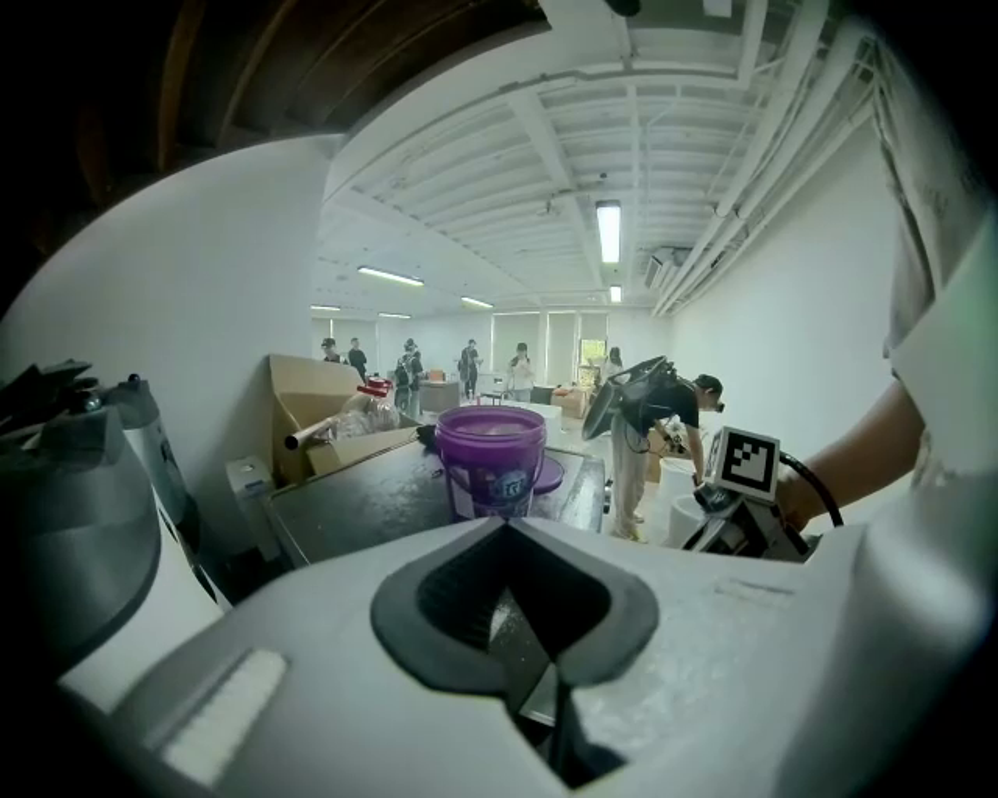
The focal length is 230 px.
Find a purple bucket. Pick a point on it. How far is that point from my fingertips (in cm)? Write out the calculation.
Where the fingertips would meet: at (518, 509), depth ≈ 11.0 cm
Purple bucket: at (490, 448), depth ≈ 27.9 cm
Ahead = object depth - fingertip depth = 27.9 - 11.0 = 16.9 cm
Right of the fingertips ≈ -2.2 cm
Down from the fingertips ≈ 0.3 cm
Total distance = √(ahead² + right² + down²) = √(16.9² + (-2.2)² + 0.3²) = 17.0 cm
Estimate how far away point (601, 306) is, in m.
3.98
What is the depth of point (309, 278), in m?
1.01
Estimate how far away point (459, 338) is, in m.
4.29
